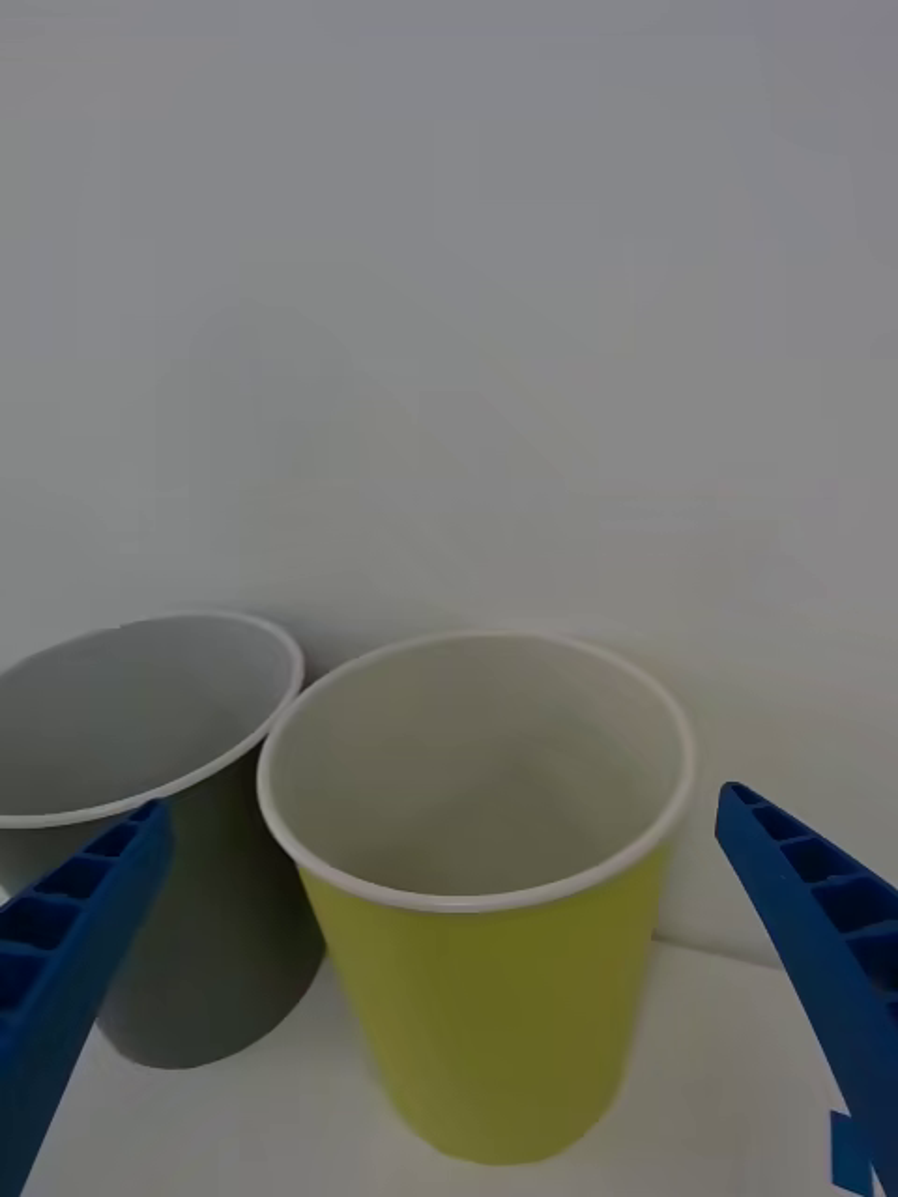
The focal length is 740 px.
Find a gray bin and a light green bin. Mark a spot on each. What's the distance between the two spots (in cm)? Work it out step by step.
Gray bin: pixel (197, 943), depth ≈ 39.8 cm
Light green bin: pixel (498, 1020), depth ≈ 31.4 cm
Difference in the image plane ≈ 15.8 cm
Depth difference = 39.8 - 31.4 = 8.4 cm
Total distance = sqrt(difference in the image plane^2 + depth difference^2) = sqrt(15.8^2 + 8.4^2) = 17.9 cm
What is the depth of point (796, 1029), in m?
0.441
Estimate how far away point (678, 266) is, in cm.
33.0
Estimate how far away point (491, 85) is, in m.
0.332
